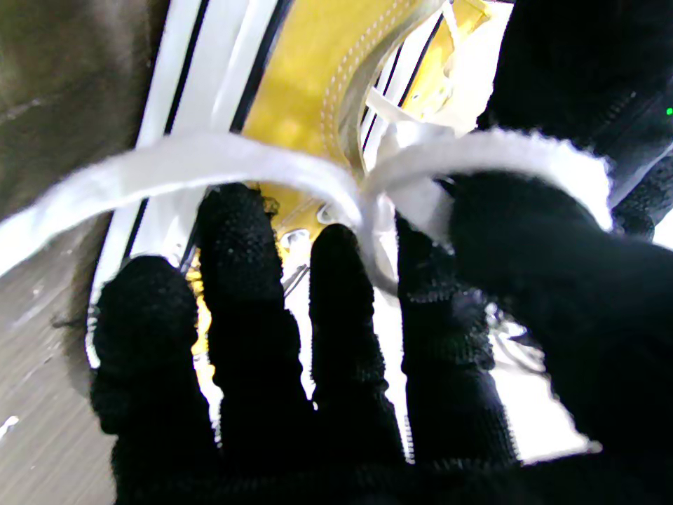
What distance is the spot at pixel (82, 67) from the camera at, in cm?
9.7 centimetres.
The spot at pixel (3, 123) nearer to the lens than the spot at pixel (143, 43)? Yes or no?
Yes.
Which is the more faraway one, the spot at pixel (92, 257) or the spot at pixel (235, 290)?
The spot at pixel (92, 257).
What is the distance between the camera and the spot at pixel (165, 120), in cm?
12.0 centimetres.
